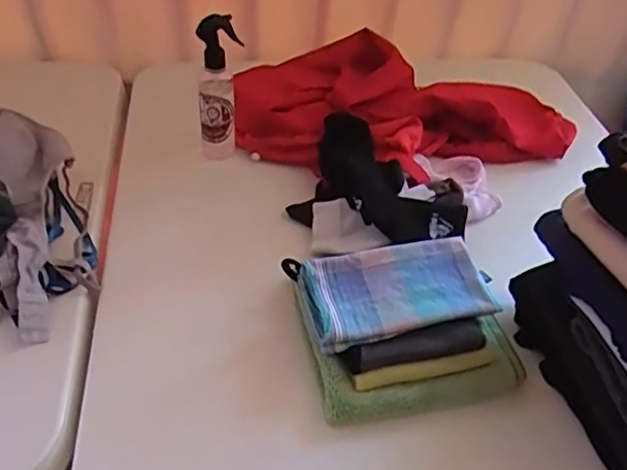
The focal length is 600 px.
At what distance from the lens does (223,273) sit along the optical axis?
70.6cm

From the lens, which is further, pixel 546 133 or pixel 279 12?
pixel 279 12

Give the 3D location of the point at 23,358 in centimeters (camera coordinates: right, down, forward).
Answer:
(-28.7, 12.2, 59.5)

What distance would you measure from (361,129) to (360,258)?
245 millimetres

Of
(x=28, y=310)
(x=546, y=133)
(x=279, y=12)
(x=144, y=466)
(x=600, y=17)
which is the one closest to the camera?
(x=144, y=466)

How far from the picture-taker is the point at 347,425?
559mm

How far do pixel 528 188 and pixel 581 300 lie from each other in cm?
32.0

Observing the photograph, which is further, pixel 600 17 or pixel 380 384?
pixel 600 17

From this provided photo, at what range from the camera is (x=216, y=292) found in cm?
68.6

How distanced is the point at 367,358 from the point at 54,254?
14.27 inches

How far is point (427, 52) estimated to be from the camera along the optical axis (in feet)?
3.67

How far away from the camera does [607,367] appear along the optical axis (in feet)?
1.67

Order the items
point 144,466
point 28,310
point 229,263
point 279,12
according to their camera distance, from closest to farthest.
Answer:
point 144,466 < point 28,310 < point 229,263 < point 279,12

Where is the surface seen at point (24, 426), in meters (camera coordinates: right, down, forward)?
(-0.263, 0.174, 0.547)

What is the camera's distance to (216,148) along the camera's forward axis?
2.769ft

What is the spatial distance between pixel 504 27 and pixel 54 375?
0.95m

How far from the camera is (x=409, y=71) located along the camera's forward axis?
3.025 ft

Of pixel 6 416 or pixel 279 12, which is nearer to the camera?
pixel 6 416

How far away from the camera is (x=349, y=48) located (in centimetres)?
96.6

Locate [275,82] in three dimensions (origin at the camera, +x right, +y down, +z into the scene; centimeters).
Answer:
(-5.7, -23.0, 91.2)

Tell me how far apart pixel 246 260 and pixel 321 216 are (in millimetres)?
104

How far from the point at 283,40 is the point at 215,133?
0.29 meters

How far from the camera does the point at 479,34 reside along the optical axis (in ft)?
3.64
